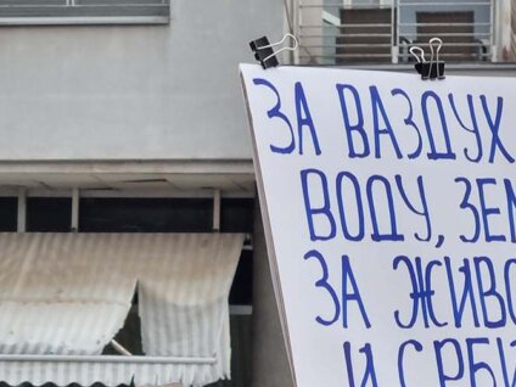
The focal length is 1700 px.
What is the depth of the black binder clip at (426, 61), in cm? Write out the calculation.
Edge pixels: (432, 37), (432, 80)
Physical span ≈ 11.0 cm
Span in pixels = 80 − 37 = 43 px
Depth = focal length × physical span / span in pixels = 1700 × 11.0 / 43 = 434.9 cm
